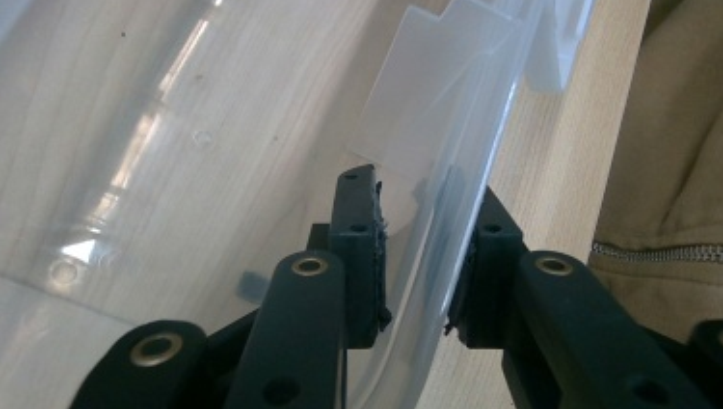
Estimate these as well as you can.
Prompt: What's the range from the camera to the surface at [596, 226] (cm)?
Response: Roughly 20.4 centimeters from the viewpoint.

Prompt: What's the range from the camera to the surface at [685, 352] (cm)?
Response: Roughly 6.2 centimeters from the viewpoint.

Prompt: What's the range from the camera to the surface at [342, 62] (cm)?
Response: Roughly 18.0 centimeters from the viewpoint.

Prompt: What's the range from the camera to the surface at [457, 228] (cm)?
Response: Roughly 8.7 centimeters from the viewpoint.

